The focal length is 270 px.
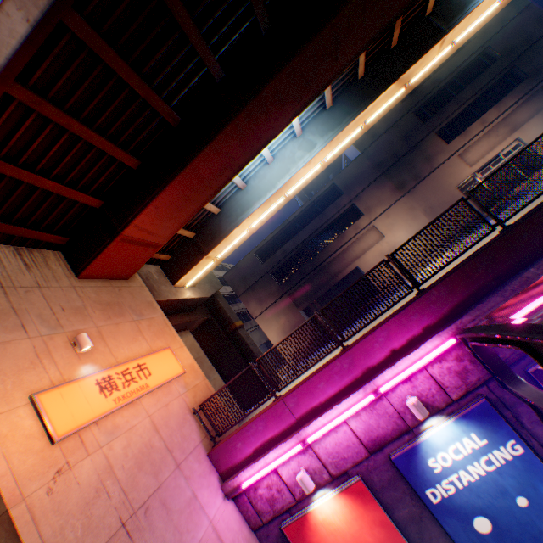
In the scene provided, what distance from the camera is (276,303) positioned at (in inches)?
1140

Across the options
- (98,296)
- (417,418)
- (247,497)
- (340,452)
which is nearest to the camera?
(417,418)

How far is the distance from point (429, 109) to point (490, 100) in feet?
16.7

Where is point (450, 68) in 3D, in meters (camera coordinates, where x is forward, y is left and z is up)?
(25.67, -16.97, 19.21)

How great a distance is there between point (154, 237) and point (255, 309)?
20795mm

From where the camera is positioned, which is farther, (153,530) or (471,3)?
(471,3)

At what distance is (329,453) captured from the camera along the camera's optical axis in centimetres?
710

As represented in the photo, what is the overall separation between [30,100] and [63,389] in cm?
618

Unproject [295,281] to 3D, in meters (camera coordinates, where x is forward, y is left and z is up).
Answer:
(28.53, -2.54, -1.03)

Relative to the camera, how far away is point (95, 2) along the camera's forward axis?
5250mm

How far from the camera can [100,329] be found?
8062 mm

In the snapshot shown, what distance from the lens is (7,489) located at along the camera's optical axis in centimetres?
444

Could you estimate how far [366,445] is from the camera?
6.87 meters

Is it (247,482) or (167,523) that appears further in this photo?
(247,482)

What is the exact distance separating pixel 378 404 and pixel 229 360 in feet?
40.5

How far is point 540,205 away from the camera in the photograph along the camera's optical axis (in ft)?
20.5

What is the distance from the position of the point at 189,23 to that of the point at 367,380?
952 cm

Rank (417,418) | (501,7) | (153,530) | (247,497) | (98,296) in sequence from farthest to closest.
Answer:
(501,7), (98,296), (247,497), (417,418), (153,530)

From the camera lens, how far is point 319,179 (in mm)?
54500

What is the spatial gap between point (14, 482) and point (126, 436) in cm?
220

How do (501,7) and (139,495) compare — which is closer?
(139,495)

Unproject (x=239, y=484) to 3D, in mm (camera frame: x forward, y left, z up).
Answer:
(7516, 881, -5907)

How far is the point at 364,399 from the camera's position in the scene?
6.71 m
